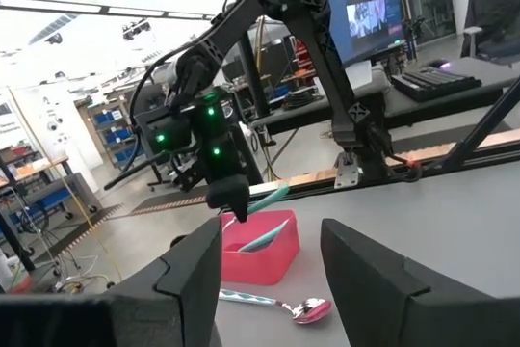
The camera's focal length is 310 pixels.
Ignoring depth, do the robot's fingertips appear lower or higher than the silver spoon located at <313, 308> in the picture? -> The robot's fingertips are higher in the picture.
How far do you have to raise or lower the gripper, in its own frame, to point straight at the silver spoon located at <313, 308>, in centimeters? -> Move the gripper 23.1 centimeters down.
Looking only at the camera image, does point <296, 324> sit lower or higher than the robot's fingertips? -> In the camera image, point <296, 324> appears lower than the robot's fingertips.
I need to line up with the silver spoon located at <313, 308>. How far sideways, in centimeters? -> 7.5 centimeters right, more or less.
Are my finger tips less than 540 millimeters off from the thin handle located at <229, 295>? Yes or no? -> yes
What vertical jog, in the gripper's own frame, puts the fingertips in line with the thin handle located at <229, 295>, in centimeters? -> Go 28.0 centimeters down.
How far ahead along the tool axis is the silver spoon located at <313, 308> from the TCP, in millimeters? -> 211 millimeters ahead.
